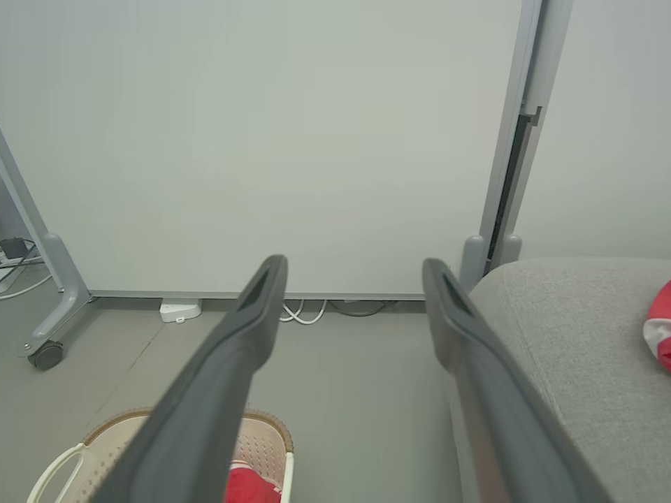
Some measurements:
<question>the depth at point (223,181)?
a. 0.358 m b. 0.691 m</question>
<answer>b</answer>
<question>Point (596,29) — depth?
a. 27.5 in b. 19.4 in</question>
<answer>b</answer>
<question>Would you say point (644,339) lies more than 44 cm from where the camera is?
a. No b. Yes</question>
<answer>a</answer>
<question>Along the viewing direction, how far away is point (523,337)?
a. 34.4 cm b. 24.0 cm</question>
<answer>a</answer>
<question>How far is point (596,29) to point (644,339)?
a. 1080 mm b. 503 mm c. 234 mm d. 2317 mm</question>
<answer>b</answer>
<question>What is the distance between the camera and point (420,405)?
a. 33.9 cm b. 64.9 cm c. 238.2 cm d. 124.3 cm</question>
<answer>b</answer>
